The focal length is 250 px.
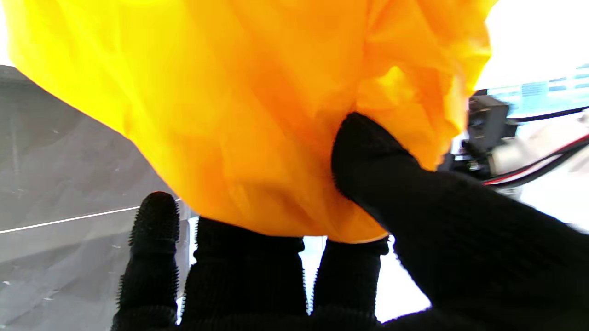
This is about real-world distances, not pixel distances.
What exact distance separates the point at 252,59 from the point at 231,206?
5.1cm

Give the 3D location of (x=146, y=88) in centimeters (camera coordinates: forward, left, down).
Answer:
(8.5, 4.8, -2.6)

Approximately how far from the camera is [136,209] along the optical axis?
49.3 centimetres

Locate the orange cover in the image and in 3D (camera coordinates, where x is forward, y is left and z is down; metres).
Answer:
(239, 101), at (0.083, 0.016, -0.021)

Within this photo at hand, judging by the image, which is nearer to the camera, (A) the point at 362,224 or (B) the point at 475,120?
(A) the point at 362,224

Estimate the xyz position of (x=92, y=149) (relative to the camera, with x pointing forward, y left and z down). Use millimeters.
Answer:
(438, 341, -27)

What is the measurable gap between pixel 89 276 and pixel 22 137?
250 mm

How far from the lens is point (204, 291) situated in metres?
0.086

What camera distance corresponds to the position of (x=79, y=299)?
0.416 metres

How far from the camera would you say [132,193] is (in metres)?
0.486

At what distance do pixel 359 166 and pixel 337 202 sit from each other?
0.019 meters

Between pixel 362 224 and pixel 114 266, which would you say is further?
pixel 114 266

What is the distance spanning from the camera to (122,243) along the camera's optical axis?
1.557 feet

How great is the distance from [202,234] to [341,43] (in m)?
0.084

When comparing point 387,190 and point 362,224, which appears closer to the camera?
point 387,190

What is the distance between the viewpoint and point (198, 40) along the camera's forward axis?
78 millimetres

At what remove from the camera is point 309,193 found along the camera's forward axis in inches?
3.47

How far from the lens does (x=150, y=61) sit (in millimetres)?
82
